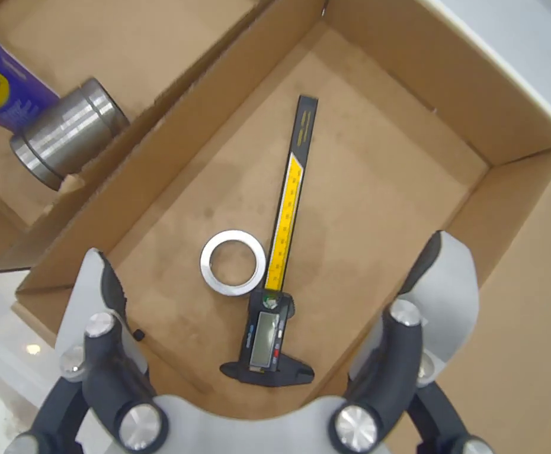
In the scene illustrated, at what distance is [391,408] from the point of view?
0.210 feet

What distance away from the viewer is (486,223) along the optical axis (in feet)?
0.707

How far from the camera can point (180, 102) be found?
0.545ft

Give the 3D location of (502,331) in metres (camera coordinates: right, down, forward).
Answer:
(0.152, 0.070, 0.190)

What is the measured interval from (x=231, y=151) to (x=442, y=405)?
207 mm

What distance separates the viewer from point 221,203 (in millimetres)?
228

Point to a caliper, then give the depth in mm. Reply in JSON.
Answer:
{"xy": [290, 203], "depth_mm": 228}

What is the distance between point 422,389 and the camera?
0.269ft

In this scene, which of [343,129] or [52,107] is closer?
[52,107]

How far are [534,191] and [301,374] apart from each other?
21.2 cm

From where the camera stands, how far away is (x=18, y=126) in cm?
17.7

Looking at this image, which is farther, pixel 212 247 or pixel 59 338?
pixel 212 247

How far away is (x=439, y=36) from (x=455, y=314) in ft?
0.686

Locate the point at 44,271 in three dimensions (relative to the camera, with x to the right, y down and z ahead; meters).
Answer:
(-0.139, 0.027, 0.156)

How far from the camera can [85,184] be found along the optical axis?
6.36 inches

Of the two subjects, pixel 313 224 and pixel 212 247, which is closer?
pixel 212 247

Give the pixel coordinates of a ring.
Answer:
(233, 261)

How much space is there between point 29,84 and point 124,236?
0.118 meters

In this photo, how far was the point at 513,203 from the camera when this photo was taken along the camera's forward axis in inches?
8.18
